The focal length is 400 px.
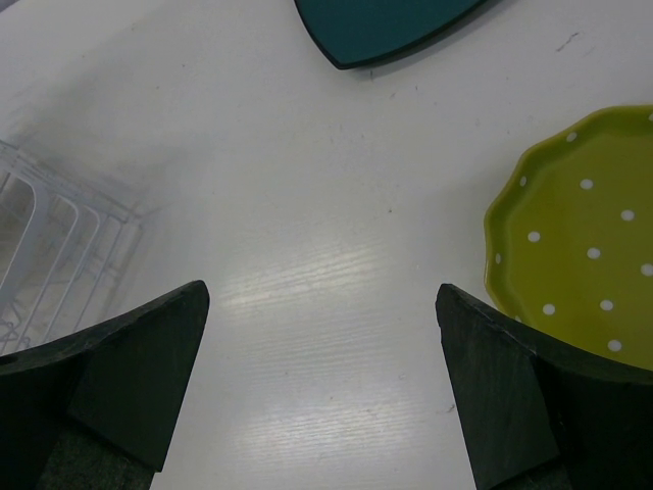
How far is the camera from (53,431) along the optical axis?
71 millimetres

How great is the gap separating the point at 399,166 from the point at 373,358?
15.6 centimetres

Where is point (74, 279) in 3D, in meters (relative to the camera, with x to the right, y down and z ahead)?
(-0.292, 0.041, 0.446)

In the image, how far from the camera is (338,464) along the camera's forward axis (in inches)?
12.52

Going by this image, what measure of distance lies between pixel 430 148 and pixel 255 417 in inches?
10.71

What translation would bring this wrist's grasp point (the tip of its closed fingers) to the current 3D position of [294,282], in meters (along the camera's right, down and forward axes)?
(-0.030, 0.016, 0.201)

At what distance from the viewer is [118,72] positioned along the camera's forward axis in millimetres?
461

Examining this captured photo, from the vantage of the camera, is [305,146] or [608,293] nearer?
[608,293]

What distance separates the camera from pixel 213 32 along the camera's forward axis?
0.417 m

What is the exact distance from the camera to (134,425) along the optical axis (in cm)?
9.8

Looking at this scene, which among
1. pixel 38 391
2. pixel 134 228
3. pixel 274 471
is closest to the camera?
pixel 38 391

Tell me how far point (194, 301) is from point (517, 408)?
0.341 feet

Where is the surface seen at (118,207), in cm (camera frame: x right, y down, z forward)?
(-23.6, -3.9, 43.6)

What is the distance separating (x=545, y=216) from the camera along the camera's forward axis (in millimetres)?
279

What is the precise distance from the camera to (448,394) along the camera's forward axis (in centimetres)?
29.5

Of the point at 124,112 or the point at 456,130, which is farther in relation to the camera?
the point at 124,112

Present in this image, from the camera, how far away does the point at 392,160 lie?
0.332 m

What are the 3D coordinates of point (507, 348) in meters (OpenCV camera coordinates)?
(0.038, 0.023, 0.087)

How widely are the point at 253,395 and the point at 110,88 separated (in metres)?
0.384

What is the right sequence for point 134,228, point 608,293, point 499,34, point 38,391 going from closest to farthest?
point 38,391 → point 608,293 → point 499,34 → point 134,228

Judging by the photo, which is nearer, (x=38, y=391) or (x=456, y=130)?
(x=38, y=391)

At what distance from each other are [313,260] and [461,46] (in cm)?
21.4

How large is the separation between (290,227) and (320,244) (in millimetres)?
34

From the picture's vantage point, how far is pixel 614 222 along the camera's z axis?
0.873 feet

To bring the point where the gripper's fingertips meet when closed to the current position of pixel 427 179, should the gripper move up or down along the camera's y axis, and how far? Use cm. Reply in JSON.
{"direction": "up", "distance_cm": 6.9}

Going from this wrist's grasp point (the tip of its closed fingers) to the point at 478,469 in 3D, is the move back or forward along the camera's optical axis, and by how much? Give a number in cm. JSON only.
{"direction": "back", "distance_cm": 4.2}

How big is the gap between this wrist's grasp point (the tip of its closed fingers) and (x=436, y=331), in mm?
182
